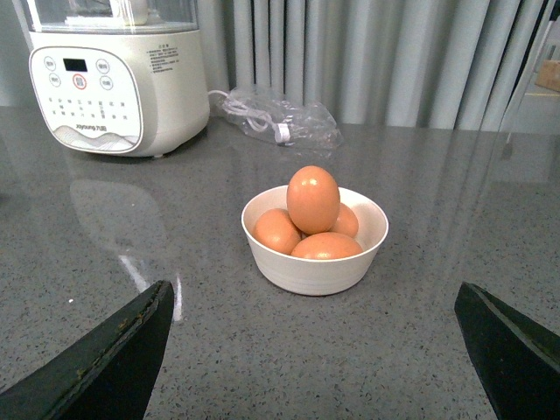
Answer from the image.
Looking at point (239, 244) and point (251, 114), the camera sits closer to point (239, 244).
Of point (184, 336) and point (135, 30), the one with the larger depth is point (135, 30).
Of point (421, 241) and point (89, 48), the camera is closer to point (421, 241).
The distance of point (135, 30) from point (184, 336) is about 37.0 cm.
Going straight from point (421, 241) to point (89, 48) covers 42.9 cm.
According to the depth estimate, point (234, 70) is 67.7 cm from the camera.
